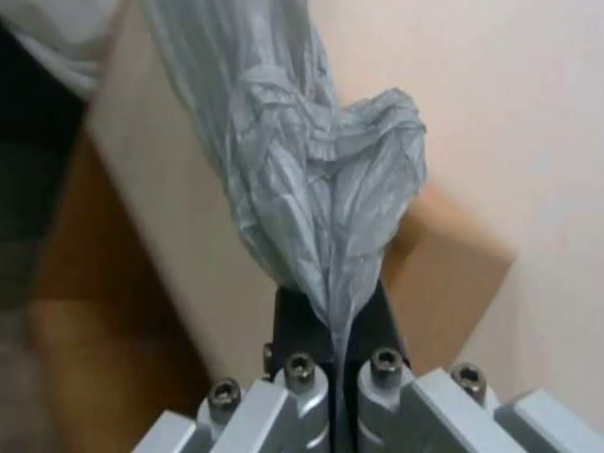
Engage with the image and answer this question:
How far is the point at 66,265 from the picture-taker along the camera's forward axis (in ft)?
1.662

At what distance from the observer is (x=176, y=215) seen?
335 millimetres

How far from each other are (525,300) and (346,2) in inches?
16.70

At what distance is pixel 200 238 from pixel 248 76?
21.5cm

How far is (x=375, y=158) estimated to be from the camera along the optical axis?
0.112 meters

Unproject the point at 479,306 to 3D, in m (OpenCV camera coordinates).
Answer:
(0.203, 0.069, 0.446)

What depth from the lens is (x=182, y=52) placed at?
0.402 ft

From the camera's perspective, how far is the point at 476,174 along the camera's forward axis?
50.0 cm

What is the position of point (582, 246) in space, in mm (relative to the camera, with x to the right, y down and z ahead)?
(310, 16, 429)

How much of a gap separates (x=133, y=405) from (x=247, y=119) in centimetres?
44.4

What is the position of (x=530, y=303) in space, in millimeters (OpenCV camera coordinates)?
(268, 68, 455)

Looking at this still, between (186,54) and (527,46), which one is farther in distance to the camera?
(527,46)

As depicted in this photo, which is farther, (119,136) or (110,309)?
(110,309)

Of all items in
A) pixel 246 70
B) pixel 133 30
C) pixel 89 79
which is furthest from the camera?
pixel 89 79

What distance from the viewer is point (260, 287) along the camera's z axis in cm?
27.9

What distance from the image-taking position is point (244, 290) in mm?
286

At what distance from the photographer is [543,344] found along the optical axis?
17.52 inches

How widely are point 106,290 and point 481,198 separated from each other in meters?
0.523

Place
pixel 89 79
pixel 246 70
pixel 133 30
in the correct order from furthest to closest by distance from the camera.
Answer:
pixel 89 79, pixel 133 30, pixel 246 70

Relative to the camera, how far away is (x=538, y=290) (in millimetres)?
451

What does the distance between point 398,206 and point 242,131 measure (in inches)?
1.88

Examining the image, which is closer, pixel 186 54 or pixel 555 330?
pixel 186 54

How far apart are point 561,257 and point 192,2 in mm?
465
